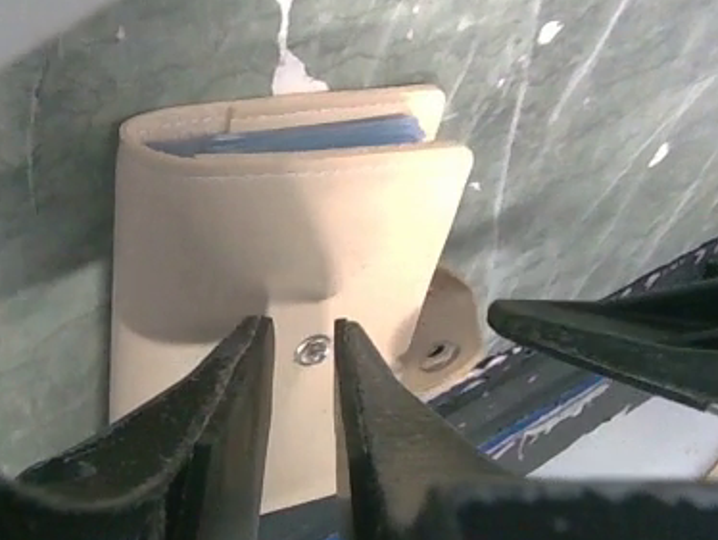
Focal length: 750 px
Q: Which is farther out, the surface at (586, 398) or the surface at (162, 473)?
1) the surface at (162, 473) 2) the surface at (586, 398)
A: 2)
Q: Is the surface at (480, 193) nearer the camera than the surface at (674, 412) is?
1) Yes 2) No
A: 1)
Q: Which is more close to camera, the surface at (619, 250) or the surface at (20, 223)?
1) the surface at (619, 250) 2) the surface at (20, 223)
A: 2)
Q: What distance is the surface at (553, 189) from the camera at?
1) 24.8cm 2) 72.8cm 3) 50.9cm 4) 35.5cm
A: 1)
